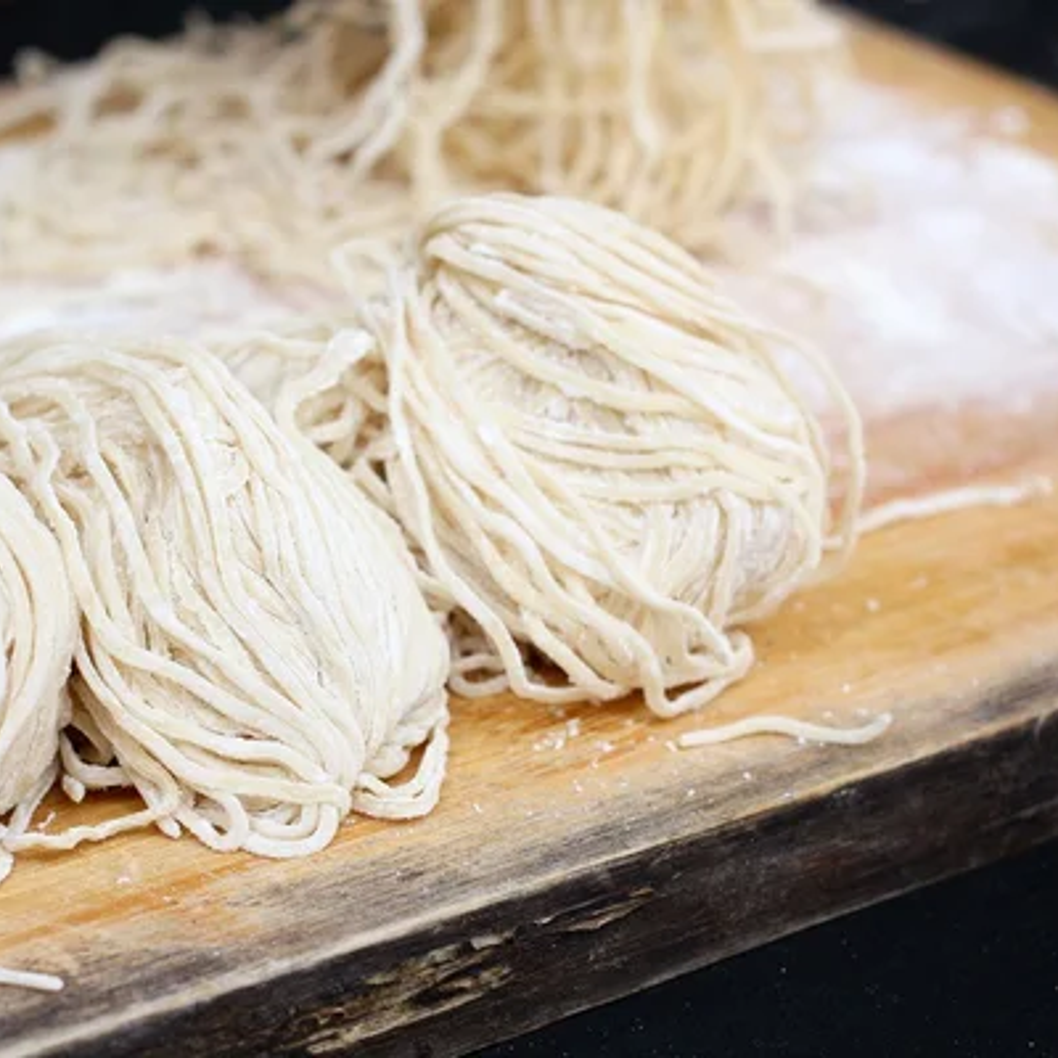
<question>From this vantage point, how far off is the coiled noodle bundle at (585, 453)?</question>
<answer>Roughly 671 mm</answer>
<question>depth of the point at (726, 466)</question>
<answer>Roughly 673 mm</answer>
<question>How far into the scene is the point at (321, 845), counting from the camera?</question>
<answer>Roughly 632 mm</answer>
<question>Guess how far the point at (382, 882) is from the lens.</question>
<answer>Roughly 626 mm</answer>
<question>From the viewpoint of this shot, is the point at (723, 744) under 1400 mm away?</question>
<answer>Yep</answer>
